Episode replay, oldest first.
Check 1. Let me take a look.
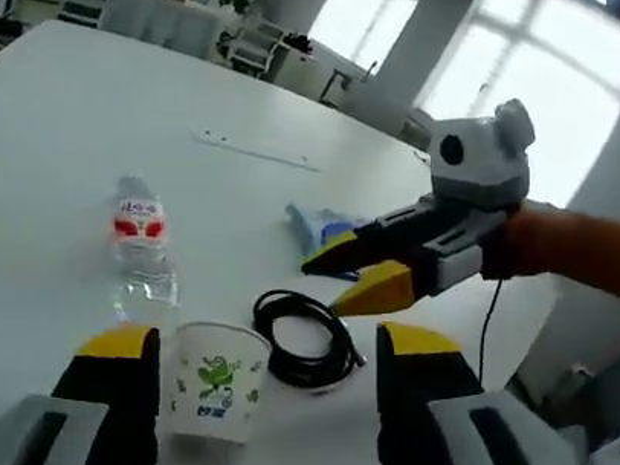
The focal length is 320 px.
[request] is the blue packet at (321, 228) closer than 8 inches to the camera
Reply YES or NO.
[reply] NO
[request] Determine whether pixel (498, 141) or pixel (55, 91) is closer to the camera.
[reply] Pixel (498, 141)
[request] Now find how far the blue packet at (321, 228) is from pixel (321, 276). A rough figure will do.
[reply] Roughly 4 inches
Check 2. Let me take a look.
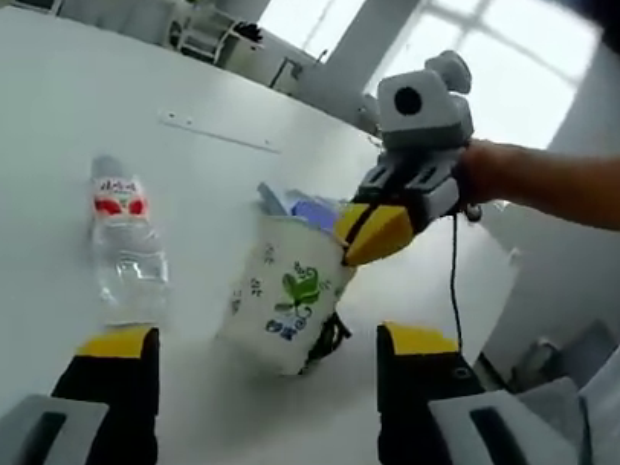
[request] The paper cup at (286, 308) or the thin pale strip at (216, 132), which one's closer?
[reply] The paper cup
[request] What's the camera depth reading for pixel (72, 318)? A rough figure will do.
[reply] Roughly 7 inches
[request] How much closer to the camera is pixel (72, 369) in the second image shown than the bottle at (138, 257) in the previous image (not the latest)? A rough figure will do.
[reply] 6 inches
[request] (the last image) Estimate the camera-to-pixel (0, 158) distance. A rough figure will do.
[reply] Roughly 8 inches
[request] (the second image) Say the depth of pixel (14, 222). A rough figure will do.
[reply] Roughly 7 inches
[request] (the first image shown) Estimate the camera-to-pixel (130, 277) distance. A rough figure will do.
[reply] Roughly 9 inches
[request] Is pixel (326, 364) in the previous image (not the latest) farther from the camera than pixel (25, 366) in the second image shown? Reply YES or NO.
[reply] YES
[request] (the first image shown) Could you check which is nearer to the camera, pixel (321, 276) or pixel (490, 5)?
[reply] Pixel (321, 276)
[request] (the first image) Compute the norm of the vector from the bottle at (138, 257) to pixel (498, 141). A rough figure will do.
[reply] Roughly 11 inches
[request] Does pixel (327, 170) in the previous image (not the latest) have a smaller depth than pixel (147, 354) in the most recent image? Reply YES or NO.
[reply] NO
